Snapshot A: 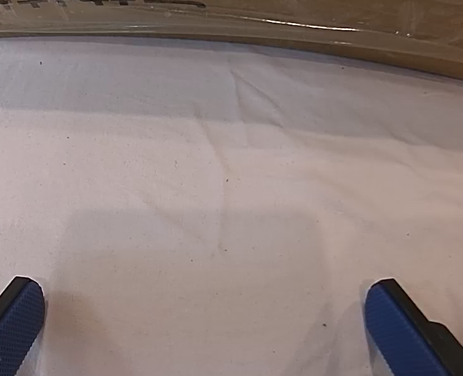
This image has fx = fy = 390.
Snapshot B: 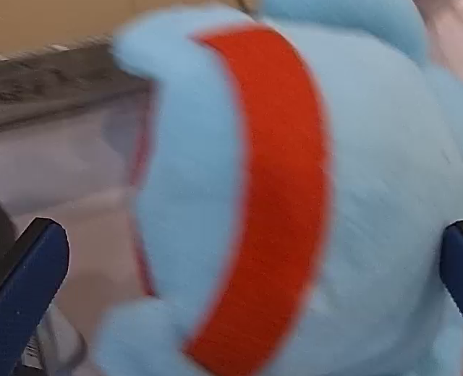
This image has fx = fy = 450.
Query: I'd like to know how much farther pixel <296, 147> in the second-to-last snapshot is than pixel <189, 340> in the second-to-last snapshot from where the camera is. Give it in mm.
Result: I'd say 40 millimetres.
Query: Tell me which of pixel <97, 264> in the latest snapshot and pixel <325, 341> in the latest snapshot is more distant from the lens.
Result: Pixel <97, 264> in the latest snapshot is farther.
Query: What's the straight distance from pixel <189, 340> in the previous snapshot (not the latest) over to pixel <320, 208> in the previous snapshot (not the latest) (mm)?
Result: Around 63 millimetres.
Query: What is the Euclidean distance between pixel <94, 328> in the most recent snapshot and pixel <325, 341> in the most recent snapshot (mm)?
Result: Somewhere around 116 millimetres.
